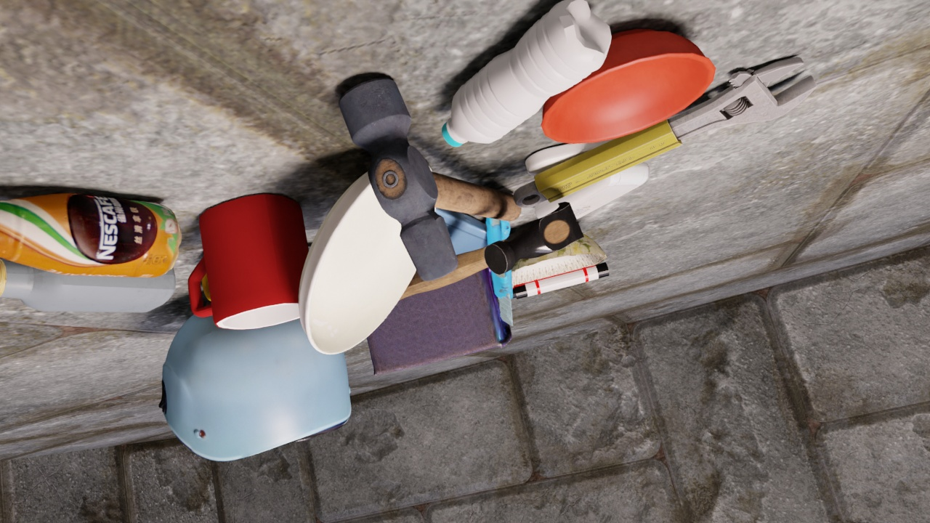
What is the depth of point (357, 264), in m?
0.55
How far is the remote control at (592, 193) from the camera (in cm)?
73.0
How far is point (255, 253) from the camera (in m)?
0.55
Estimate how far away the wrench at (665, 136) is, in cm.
59.3
